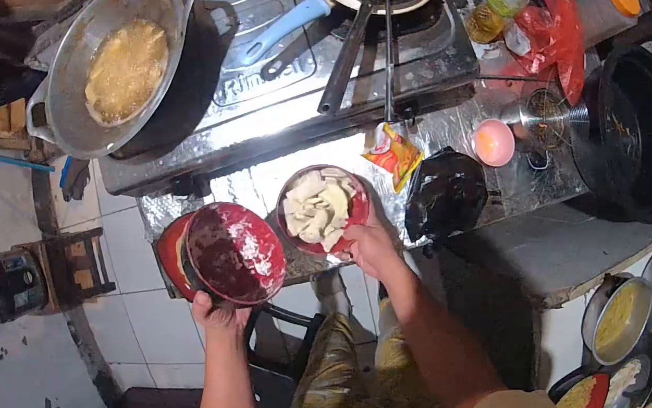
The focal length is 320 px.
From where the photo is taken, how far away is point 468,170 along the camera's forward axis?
0.556 m

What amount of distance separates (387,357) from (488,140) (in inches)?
20.85

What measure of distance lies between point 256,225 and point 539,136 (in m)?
0.556

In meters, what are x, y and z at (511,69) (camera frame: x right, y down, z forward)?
(0.439, -0.318, 0.617)

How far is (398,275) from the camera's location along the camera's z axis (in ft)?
1.507

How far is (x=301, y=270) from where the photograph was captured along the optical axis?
2.203 ft

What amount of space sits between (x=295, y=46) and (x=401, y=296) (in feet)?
1.385

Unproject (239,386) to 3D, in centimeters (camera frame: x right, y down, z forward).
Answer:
(-11.5, 24.4, 36.7)

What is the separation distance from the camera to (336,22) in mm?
463

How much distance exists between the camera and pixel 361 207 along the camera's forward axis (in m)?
0.525

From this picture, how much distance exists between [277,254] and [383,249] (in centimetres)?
15.8

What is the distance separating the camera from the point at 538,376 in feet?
1.584

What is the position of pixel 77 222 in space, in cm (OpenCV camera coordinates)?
(-130.5, 10.0, 130.3)

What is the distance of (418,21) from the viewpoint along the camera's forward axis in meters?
0.448

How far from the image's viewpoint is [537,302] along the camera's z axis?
0.502 m

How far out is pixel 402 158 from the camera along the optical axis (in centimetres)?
59.4
